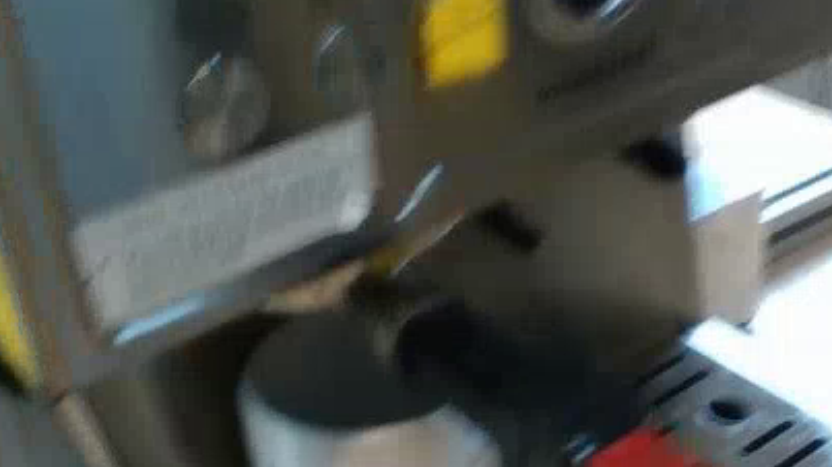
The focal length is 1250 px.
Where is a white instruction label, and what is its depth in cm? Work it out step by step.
Pixel: (160, 248)
Edge pixels: (82, 280), (372, 167)
Size in pixels = √((372 - 82)² + (280 - 167)²) = 311 px
Real size ≈ 7.1 cm
Distance from the camera = focal length × real size / size in pixels = 1250 × 7.1 / 311 = 28.5 cm
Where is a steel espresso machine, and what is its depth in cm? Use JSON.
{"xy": [170, 94], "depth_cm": 25.0}
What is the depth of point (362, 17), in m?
0.271
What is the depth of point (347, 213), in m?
0.291
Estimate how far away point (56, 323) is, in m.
0.255
